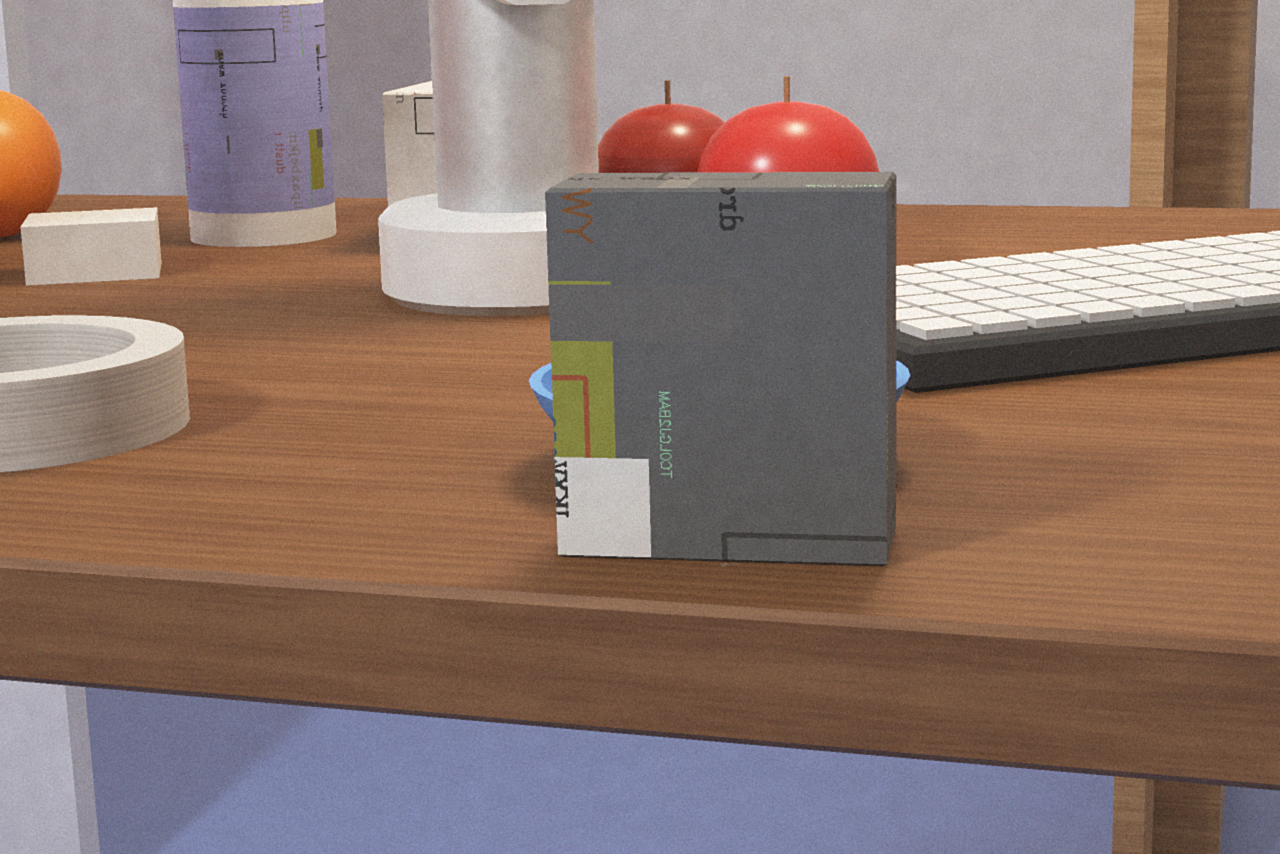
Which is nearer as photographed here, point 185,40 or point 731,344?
point 731,344

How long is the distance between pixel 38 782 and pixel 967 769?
113.5 centimetres

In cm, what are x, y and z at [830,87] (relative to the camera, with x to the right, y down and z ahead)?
(28.7, -51.1, 320.8)

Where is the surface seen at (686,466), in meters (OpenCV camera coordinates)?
(0.010, 0.009, 0.463)

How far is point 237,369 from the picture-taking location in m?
0.690

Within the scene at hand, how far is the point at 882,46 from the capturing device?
316.9 centimetres

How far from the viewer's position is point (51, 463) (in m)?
0.568

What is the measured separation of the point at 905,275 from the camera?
2.404 feet

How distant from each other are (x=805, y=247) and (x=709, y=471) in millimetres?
53

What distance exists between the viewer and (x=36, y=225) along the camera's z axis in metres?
0.868

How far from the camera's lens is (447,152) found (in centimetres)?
78.9

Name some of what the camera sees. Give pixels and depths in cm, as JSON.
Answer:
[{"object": "box", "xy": [724, 365], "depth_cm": 45.7}]

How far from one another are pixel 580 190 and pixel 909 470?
134mm

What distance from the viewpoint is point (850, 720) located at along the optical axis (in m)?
0.433

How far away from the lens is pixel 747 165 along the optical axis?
81.1cm

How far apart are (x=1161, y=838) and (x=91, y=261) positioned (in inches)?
67.89

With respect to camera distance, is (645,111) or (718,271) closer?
(718,271)

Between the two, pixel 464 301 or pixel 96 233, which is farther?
pixel 96 233
